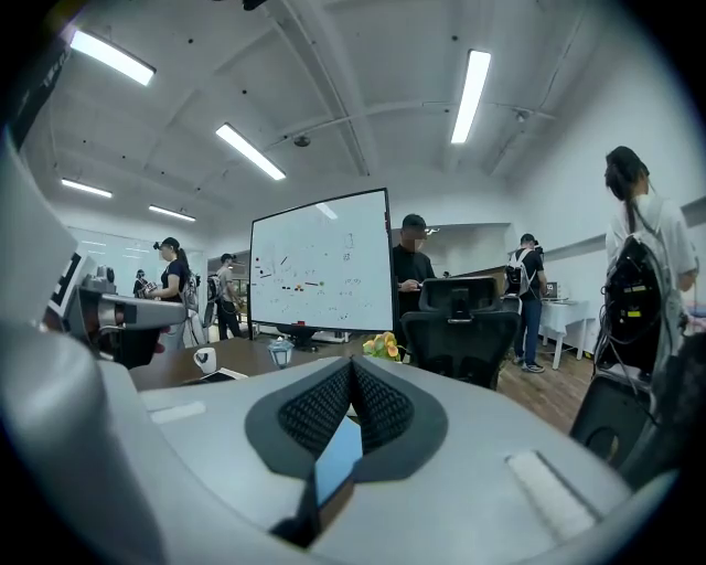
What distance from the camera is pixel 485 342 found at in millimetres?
569

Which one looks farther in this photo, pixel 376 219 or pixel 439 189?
pixel 439 189

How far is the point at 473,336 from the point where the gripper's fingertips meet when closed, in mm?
721

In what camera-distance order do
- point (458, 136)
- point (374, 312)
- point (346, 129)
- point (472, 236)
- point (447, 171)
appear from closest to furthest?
point (374, 312)
point (458, 136)
point (346, 129)
point (447, 171)
point (472, 236)

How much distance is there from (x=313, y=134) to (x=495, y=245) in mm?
4235

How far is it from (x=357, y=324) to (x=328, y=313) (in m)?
0.208

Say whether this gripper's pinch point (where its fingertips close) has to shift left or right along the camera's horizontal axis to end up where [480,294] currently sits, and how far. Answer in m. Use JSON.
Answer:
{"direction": "right", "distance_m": 0.489}

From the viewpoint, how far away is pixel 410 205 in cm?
286.5

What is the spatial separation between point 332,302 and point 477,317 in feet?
2.584

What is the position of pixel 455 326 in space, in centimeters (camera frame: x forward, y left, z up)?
(60.3, -41.4, -20.1)

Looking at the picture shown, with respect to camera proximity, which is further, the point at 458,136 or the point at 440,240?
the point at 440,240

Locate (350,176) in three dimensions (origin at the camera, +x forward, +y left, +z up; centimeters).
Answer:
(320.9, 6.8, 213.2)

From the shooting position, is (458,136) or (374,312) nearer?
(374,312)

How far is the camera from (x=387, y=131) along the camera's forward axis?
2145 mm

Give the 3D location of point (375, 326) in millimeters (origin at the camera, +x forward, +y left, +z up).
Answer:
(950, -130, -289)

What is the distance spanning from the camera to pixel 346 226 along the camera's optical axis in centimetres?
104.8

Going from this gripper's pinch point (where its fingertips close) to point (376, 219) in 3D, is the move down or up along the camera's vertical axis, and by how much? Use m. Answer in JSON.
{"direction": "up", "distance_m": 0.409}

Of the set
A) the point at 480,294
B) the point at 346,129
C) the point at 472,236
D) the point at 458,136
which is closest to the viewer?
the point at 480,294

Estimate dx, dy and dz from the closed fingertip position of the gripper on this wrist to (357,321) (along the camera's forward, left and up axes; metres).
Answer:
(0.880, -0.034, -0.218)

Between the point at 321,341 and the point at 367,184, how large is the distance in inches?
123.78

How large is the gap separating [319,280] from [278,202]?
3.548 metres

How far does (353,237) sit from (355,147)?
2372 mm

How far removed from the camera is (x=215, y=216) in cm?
444.7

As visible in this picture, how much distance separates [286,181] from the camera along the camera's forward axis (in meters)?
3.464

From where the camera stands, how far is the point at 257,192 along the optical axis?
149.03 inches

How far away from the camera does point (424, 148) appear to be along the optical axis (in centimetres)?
242.6

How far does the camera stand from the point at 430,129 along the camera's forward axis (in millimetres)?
1986
